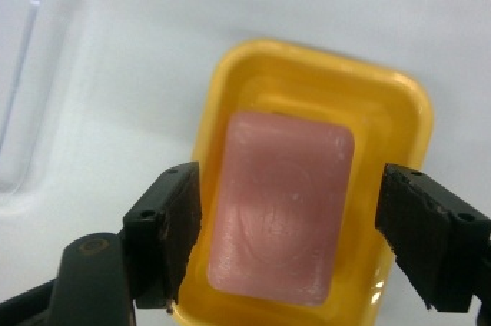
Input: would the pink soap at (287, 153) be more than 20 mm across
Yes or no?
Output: yes
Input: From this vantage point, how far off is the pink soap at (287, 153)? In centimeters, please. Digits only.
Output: 12
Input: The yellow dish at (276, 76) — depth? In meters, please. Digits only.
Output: 0.14
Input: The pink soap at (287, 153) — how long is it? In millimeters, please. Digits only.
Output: 75
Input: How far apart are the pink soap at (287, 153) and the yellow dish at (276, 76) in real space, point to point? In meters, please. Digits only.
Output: 0.04
